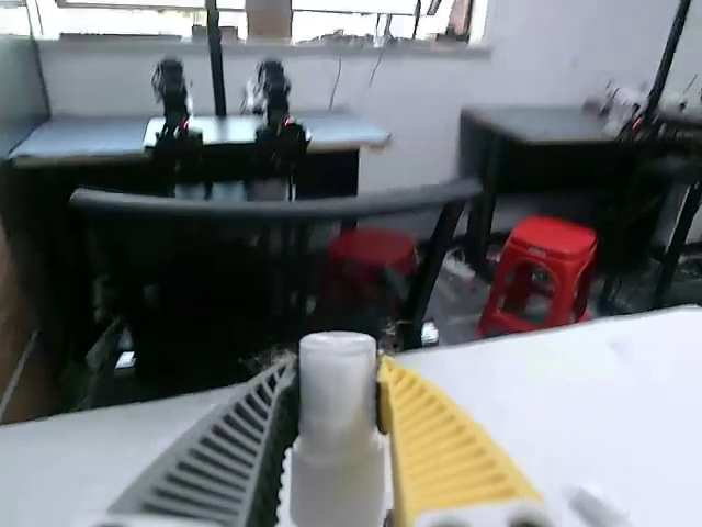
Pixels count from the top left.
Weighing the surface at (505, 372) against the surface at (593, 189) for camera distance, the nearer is the surface at (505, 372).
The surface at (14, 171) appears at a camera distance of 46.0 in.
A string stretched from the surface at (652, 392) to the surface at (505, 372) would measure 5.3 in.
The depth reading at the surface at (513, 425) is 17.8 in.
